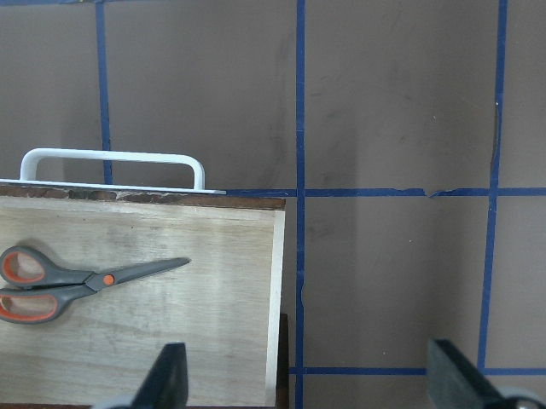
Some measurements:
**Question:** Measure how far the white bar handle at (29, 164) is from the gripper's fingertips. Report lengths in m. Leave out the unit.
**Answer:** 0.334

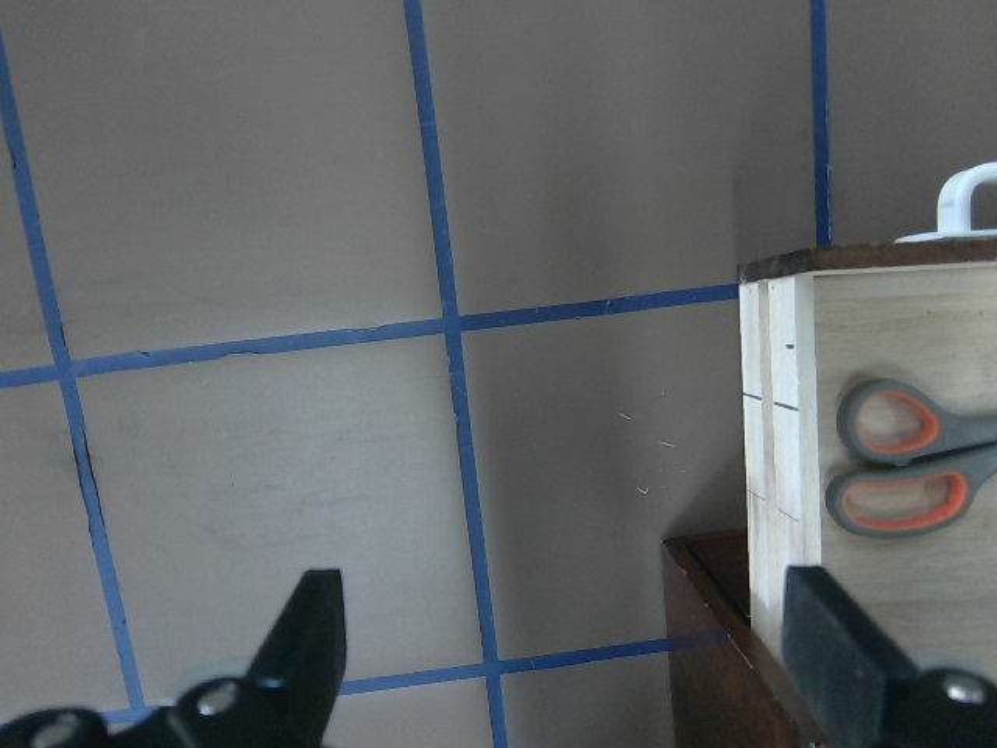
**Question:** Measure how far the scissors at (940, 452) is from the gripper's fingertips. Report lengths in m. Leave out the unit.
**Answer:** 0.281

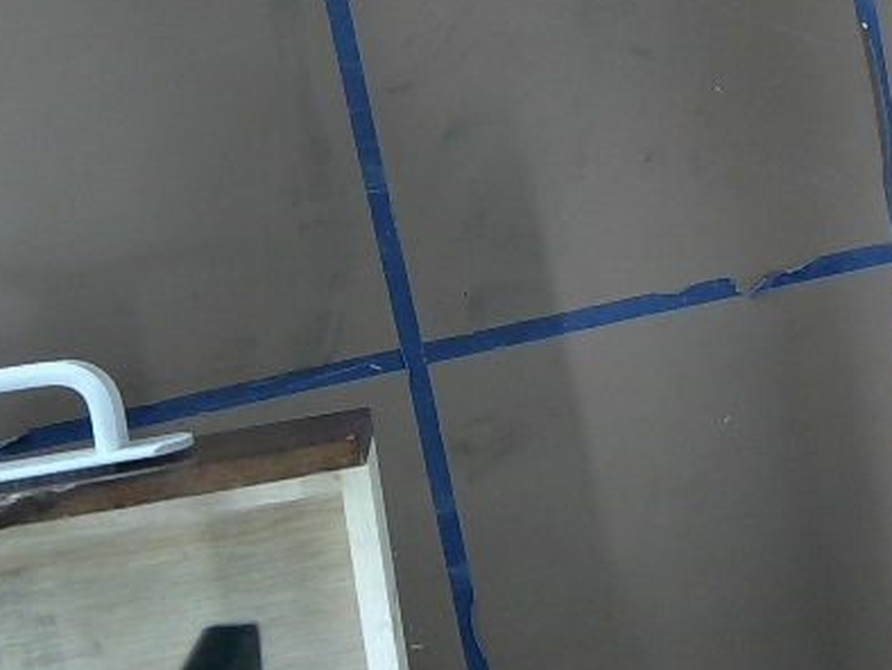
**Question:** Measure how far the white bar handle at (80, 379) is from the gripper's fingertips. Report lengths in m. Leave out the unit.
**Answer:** 0.217

